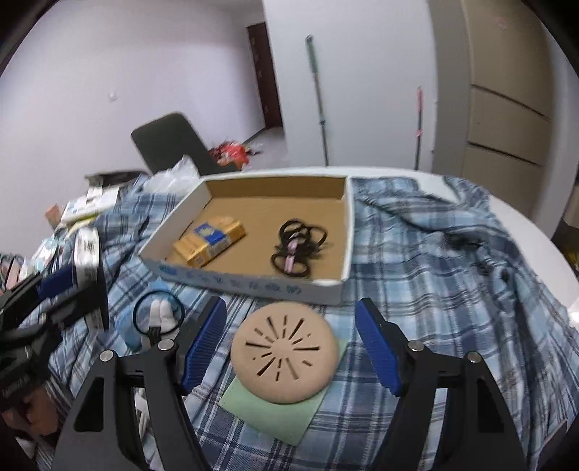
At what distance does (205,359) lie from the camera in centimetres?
8.1

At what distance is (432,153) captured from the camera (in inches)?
42.81

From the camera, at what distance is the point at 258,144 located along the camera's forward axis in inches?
125.42

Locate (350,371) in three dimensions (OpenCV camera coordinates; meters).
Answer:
(0.049, 0.102, 0.148)

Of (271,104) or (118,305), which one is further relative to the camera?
(271,104)

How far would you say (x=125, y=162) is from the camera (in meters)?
1.376

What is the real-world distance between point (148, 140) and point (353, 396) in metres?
1.139

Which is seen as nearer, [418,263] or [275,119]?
[418,263]

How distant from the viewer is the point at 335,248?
0.251 meters

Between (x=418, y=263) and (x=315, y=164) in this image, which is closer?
(x=418, y=263)

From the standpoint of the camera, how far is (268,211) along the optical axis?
12.68 inches

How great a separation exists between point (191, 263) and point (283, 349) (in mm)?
153

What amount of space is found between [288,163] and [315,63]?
4.911 feet

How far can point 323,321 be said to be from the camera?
16.1 centimetres

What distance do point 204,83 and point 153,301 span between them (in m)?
2.908

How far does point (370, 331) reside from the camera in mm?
92

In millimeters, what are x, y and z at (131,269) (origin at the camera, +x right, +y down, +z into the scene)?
(-232, 40, 268)
